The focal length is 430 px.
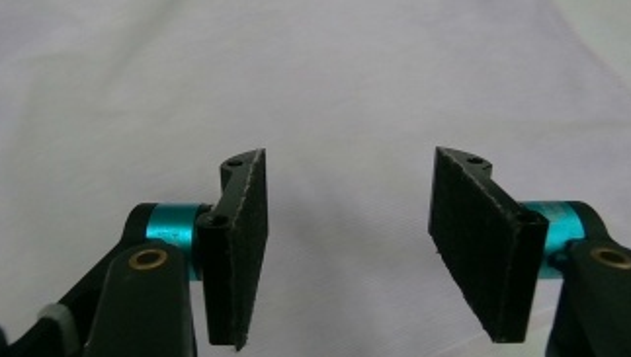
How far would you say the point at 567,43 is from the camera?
0.799ft

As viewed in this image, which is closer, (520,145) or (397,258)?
(397,258)

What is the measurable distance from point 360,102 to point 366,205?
58 mm

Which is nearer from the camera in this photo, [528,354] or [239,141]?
[528,354]

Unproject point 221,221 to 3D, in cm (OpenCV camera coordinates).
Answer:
(-1.7, 0.8, 7.7)

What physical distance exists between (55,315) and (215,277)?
0.025m

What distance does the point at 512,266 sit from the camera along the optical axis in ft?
0.248

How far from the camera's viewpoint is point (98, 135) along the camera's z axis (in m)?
0.203

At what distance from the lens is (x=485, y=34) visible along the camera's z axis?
0.245 metres

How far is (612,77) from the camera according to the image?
233mm

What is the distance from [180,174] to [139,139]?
1.18 inches

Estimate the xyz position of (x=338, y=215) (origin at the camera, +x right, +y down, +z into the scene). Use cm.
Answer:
(1.0, 1.6, 18.7)

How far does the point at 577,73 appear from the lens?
0.764ft

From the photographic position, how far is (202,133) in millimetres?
205

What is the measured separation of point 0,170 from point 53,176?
2.6 centimetres

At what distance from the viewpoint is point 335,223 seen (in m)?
0.185

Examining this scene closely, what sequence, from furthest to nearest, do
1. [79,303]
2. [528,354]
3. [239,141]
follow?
[239,141], [528,354], [79,303]

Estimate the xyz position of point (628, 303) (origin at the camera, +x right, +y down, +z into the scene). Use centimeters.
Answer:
(4.3, 1.7, 6.0)

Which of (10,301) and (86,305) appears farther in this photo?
(10,301)

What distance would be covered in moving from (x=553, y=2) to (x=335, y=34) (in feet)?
0.459

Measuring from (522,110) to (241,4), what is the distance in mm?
169

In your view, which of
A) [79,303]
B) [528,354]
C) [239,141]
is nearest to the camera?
[79,303]

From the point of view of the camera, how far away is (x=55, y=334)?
0.203ft
